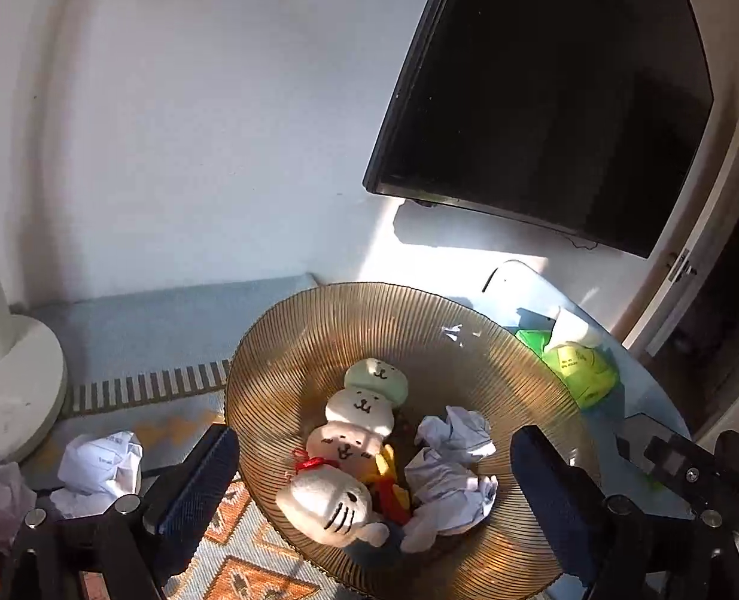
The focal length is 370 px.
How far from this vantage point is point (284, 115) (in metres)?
0.286

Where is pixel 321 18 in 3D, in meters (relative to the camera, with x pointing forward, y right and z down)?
(0.241, -0.040, -0.238)

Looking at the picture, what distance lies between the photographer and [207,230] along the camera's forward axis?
0.316m

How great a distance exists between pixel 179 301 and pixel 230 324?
59 millimetres

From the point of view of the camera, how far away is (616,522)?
2.20 inches

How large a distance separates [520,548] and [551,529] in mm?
161

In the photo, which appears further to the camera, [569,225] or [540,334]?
[569,225]

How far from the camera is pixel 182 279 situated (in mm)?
329

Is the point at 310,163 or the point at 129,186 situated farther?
the point at 310,163

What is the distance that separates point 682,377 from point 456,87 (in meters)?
3.883

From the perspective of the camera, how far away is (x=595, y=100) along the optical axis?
0.309 m

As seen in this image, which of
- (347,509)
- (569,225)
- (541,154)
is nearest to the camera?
(347,509)

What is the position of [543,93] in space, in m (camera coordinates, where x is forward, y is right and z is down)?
(0.270, 0.157, -0.192)

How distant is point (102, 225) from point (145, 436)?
0.596 ft

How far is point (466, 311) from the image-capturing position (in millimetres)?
330

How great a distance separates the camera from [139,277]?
0.980ft

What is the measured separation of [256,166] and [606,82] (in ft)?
1.275

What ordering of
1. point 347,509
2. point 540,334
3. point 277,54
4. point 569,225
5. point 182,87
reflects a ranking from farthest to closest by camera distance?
point 569,225
point 540,334
point 277,54
point 182,87
point 347,509

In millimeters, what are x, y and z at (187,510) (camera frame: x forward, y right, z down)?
(68, -43, 49)

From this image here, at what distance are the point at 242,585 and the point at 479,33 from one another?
0.389 m

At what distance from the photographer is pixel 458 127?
0.256 metres

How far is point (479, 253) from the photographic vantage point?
562 mm
